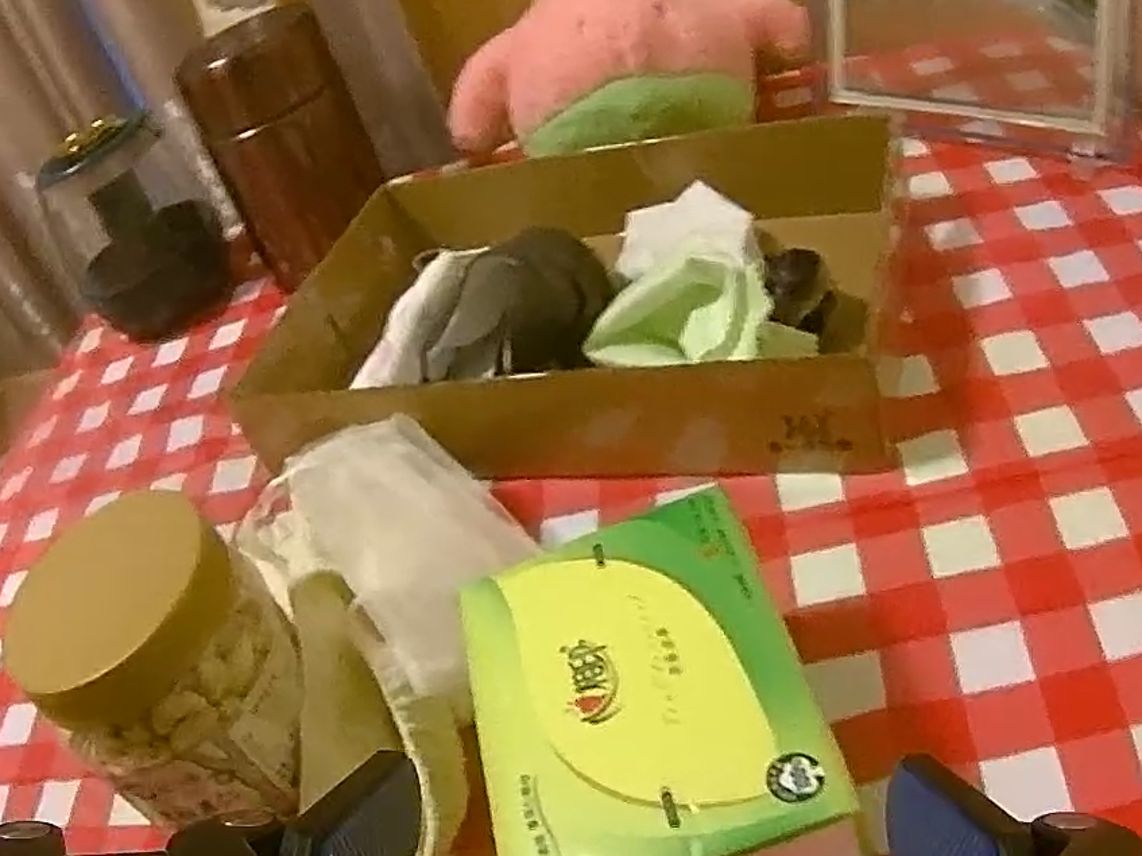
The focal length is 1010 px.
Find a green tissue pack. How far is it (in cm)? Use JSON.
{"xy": [658, 731], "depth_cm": 26.8}
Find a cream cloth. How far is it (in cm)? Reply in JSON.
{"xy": [402, 529], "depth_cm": 39.4}
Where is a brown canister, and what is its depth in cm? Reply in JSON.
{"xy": [281, 138], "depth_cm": 60.1}
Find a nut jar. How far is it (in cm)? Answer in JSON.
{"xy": [159, 650], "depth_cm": 29.0}
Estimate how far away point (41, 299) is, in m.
1.802
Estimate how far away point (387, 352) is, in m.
0.495
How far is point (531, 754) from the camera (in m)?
0.274
